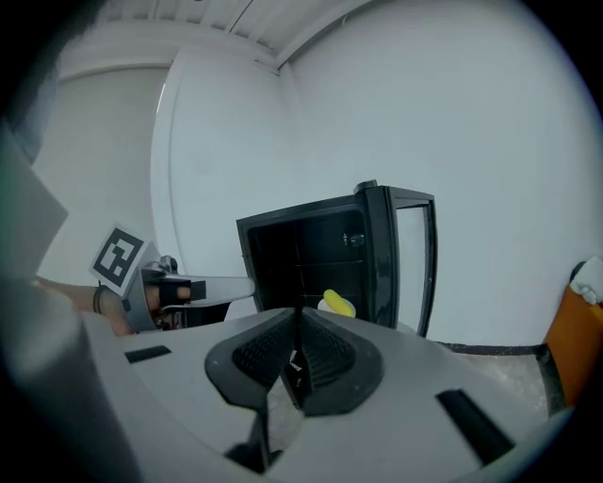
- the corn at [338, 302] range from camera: 48.2 centimetres.
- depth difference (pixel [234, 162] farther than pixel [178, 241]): 19.8 centimetres.
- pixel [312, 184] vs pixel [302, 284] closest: Pixel [302, 284].
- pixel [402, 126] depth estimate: 59.2 centimetres.
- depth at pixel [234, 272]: 77.3 centimetres.
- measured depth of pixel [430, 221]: 43.9 centimetres.
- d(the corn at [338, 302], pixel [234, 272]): 60.3 centimetres.
